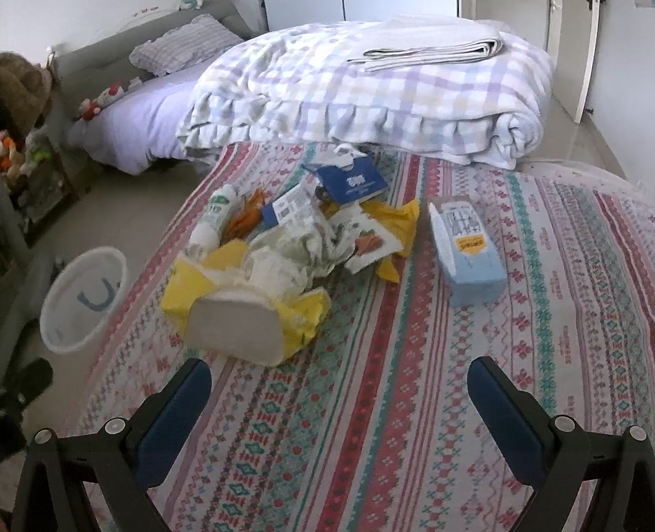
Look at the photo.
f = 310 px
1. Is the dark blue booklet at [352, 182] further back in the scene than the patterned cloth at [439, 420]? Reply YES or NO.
YES
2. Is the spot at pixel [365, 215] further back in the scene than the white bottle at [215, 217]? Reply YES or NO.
NO
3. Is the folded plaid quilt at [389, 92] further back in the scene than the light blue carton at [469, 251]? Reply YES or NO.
YES
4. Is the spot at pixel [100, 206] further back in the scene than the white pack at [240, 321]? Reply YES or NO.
YES
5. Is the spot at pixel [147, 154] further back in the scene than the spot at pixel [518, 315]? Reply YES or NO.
YES
